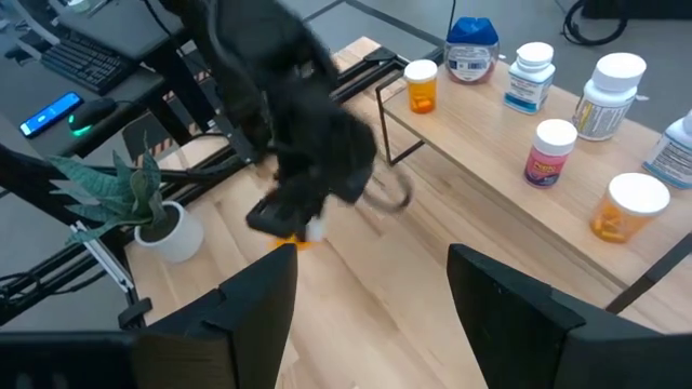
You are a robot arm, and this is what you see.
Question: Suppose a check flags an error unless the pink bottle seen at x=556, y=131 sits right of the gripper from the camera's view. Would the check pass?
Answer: yes

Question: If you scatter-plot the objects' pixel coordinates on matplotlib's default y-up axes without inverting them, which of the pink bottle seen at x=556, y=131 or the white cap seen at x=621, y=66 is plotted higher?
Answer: the pink bottle

